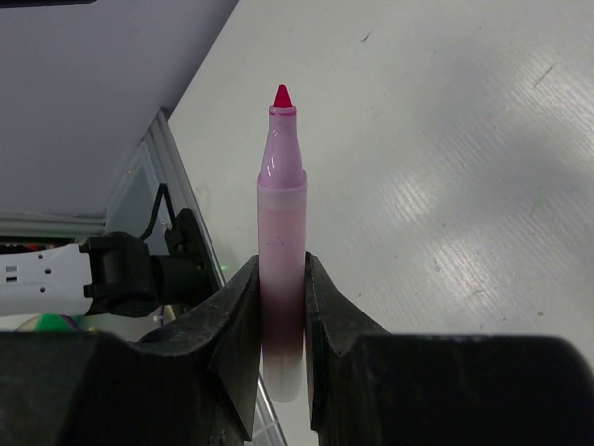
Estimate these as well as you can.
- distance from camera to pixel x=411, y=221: 32.2cm.
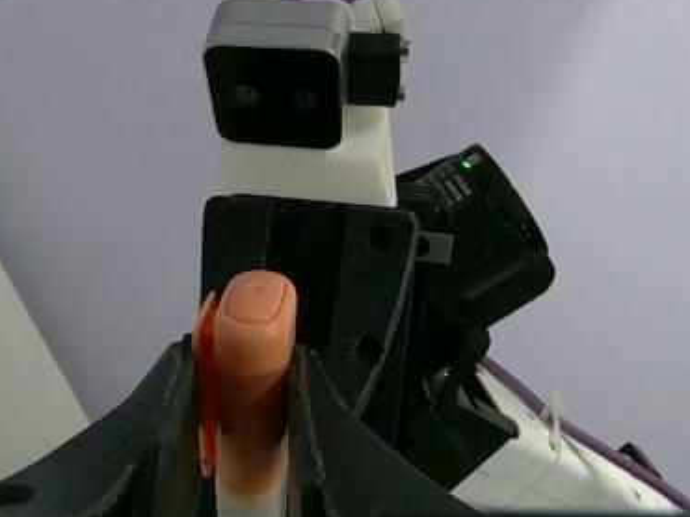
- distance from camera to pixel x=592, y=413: 83.5cm.
